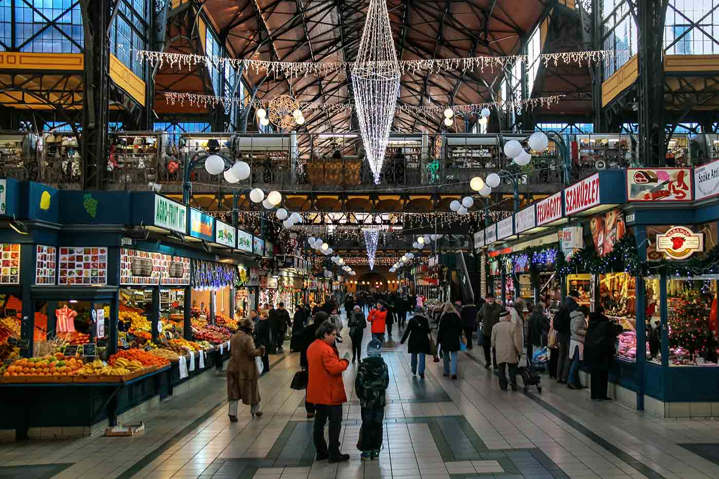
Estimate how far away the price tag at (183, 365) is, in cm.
1072.7
